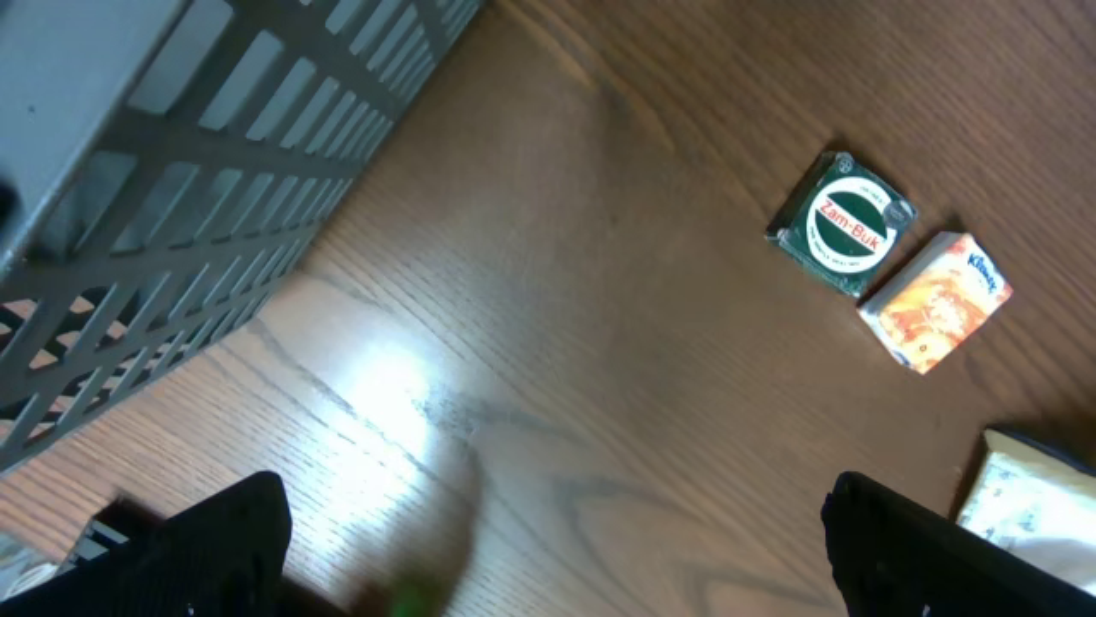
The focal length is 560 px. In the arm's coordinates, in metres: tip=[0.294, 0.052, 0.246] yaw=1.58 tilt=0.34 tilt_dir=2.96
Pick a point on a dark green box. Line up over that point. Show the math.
Dark green box: pixel (839, 225)
Going straight down, the gripper lands at: (522, 313)
Gap right in the picture ≈ 0.187 m
Gap up in the picture ≈ 0.056 m
Picture right, in the arm's axes = (cos(yaw), sin(yaw)) = (cos(1.58), sin(1.58)) = (-0.009, 1.000)
Picture up, in the arm's axes = (-sin(yaw), cos(yaw)) = (-1.000, -0.009)
Move = gap right × picture right + gap up × picture up = 0.187 × (-0.009, 1.000) + 0.056 × (-1.000, -0.009) = (-0.058, 0.186) m
Goal = tip + move = (0.294, 0.052) + (-0.058, 0.186) = (0.236, 0.238) m
Distance to move = √((-0.058)² + 0.186²) = 0.195 m
Lined up already (within 0.02 m)? 0.195 ≥ 0.02, so no
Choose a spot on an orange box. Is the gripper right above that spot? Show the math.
Orange box: pixel (937, 300)
Going straight down, the gripper lands at: (522, 313)
Gap right in the picture ≈ 0.247 m
Gap up in the picture ≈ 0.013 m
Picture right, in the arm's axes = (cos(yaw), sin(yaw)) = (cos(1.58), sin(1.58)) = (-0.009, 1.000)
Picture up, in the arm's axes = (-sin(yaw), cos(yaw)) = (-1.000, -0.009)
Move = gap right × picture right + gap up × picture up = 0.247 × (-0.009, 1.000) + 0.013 × (-1.000, -0.009) = (-0.015, 0.247) m
Goal = tip + move = (0.294, 0.052) + (-0.015, 0.247) = (0.279, 0.299) m
Distance to move = √((-0.015)² + 0.247²) = 0.247 m
Lined up (within 0.02 m)? 0.247 ≥ 0.02, so no
